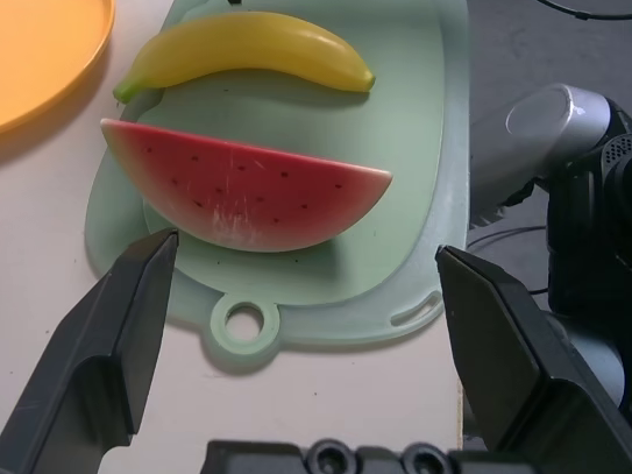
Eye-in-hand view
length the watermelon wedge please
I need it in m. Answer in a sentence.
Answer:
The longest measurement of the watermelon wedge is around 0.106 m.
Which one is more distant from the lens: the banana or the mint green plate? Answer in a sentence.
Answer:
Of the banana and the mint green plate, the one sitting further away is the banana.
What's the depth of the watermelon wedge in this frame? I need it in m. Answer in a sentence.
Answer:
The picture puts the watermelon wedge at a depth of 0.204 m.
